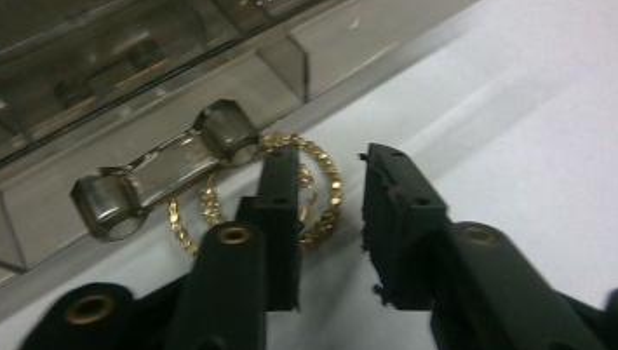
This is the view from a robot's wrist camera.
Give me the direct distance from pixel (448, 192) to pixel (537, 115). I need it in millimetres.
47 millimetres
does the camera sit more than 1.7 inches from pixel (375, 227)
Yes
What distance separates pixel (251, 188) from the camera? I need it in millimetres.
122 millimetres
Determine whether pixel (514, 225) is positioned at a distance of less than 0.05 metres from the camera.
No
